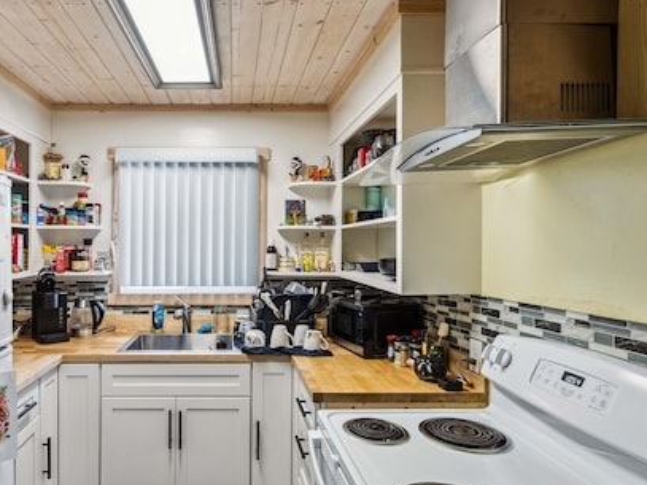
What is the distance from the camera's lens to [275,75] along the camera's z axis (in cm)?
253

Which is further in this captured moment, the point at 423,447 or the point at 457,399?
the point at 457,399

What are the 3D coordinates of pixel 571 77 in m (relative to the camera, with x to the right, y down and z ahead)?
(0.62, -0.42, 1.28)

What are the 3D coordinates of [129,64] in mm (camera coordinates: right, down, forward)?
(-1027, -933, 2237)

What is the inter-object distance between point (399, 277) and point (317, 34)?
117 cm

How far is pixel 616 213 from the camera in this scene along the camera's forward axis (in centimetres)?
136

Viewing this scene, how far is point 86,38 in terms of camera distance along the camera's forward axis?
6.39 feet

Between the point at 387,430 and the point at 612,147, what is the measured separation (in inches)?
39.3

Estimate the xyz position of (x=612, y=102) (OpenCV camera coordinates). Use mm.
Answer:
(720, -353, 1290)

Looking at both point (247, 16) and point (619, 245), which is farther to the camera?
point (247, 16)

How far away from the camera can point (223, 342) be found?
2.54m

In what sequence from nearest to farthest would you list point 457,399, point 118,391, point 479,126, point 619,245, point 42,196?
1. point 479,126
2. point 619,245
3. point 457,399
4. point 118,391
5. point 42,196

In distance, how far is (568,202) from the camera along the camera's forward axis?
1.53 m

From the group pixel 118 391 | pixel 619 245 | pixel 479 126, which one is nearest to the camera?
pixel 479 126

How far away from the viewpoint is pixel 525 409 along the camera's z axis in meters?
1.41

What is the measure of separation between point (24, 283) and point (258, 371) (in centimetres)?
173

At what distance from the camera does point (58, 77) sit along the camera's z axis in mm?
2355

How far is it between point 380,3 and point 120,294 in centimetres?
222

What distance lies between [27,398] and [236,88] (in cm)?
200

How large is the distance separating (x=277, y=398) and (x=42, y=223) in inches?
71.6

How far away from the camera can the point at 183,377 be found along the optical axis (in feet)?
6.99

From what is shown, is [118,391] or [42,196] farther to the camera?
[42,196]

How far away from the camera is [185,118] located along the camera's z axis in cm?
291
